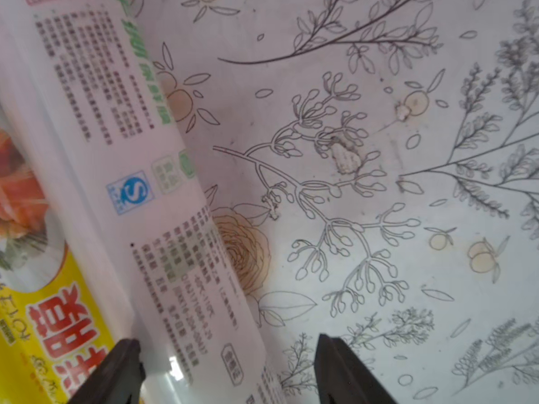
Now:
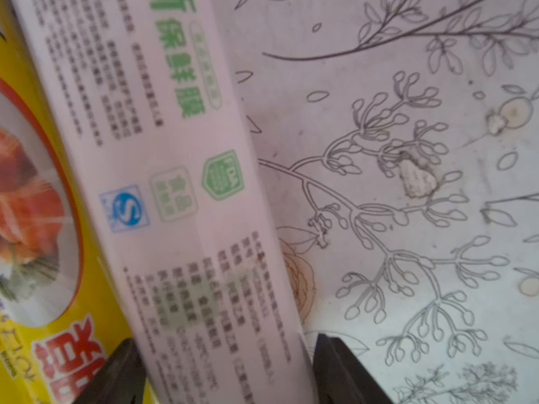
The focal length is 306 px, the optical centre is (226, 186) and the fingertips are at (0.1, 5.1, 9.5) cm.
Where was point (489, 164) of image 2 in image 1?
[400, 144]
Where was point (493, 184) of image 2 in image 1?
[404, 160]
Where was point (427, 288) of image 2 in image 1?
[359, 249]
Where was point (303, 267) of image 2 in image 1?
[259, 237]
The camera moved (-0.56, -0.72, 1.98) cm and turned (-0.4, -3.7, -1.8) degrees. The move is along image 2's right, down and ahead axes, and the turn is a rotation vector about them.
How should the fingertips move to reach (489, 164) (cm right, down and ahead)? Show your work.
Same point in image 1: (400, 144)
Lens distortion: small
Corrected for the turn = (400, 144) rotated by (0.4, 3.7, 1.8) degrees = (429, 146)
Shift in x = 429 - 489 = -60 px
Pixels from centre = 429 - 226 = 203 px
Depth = (focal length * move right - pixels from centre * move ahead) / shift = (306 * (-0.56) - 203 * 1.98) / (-60) = (-171.36 - 401.94) / (-60) = -573.3 / (-60) = 9.6 cm
Right of the camera = (x - centre x) * depth / focal length = (489 - 226) * 9.6 / 306 = 8.3 cm
Down from the camera = (y - centre y) * depth / focal length = (164 - 186) * 9.6 / 306 = -0.7 cm
Offset = (right, down, depth) - fingertips = (8.3, -0.7, 9.6) - (0.1, 5.1, 9.5) = (8.2, -5.8, 0.1) cm
If I closed now, would that point be between the fingertips? no
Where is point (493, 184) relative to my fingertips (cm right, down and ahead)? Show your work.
Same point in image 1: (404, 160)
Lens distortion: small
Corrected for the turn = (404, 160) rotated by (0.4, 3.7, 1.8) degrees = (432, 163)
Shift in x = 432 - 493 = -61 px
Pixels from centre = 432 - 226 = 206 px
Depth = (focal length * move right - pixels from centre * move ahead) / shift = (306 * (-0.56) - 206 * 1.98) / (-61) = (-171.36 - 407.88) / (-61) = -579.24 / (-61) = 9.5 cm
Right of the camera = (x - centre x) * depth / focal length = (493 - 226) * 9.5 / 306 = 8.3 cm
Down from the camera = (y - centre y) * depth / focal length = (184 - 186) * 9.5 / 306 = -0.1 cm
Offset = (right, down, depth) - fingertips = (8.3, -0.1, 9.5) - (0.1, 5.1, 9.5) = (8.2, -5.2, 0.0) cm
If I closed now, would that point be between the fingertips? no
